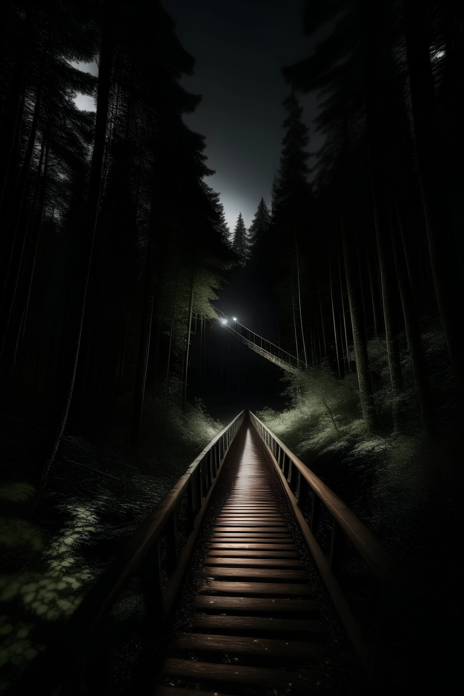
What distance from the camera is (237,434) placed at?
49.5ft

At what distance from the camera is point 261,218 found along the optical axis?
33.3 m

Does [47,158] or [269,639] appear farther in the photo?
[47,158]

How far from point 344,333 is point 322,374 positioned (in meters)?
4.81

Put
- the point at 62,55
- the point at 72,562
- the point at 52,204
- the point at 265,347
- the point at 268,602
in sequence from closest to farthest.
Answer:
the point at 268,602
the point at 72,562
the point at 62,55
the point at 52,204
the point at 265,347

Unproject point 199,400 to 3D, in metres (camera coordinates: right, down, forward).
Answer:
(-2.20, 3.57, 17.11)

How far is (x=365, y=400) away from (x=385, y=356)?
5.62 feet

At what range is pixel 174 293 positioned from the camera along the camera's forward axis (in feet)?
36.4

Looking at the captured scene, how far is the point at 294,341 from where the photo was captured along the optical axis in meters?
23.5

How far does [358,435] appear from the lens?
730 centimetres

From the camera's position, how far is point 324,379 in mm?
10070

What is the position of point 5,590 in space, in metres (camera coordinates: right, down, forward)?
(-2.39, 2.55, 2.67)

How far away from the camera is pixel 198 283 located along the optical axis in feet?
37.6

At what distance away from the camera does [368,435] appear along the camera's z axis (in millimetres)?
6906

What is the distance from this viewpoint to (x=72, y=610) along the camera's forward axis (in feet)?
8.66

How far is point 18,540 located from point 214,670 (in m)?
3.25

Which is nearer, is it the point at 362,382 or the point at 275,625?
the point at 275,625

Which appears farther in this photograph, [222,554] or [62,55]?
[62,55]

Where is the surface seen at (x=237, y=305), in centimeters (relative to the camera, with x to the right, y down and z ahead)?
(76, -577, 3400)

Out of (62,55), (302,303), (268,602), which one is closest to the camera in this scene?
(268,602)

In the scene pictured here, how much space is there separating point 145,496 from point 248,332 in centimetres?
2610

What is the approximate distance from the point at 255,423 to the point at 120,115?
16.6 metres

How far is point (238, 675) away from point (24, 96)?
8.63 meters
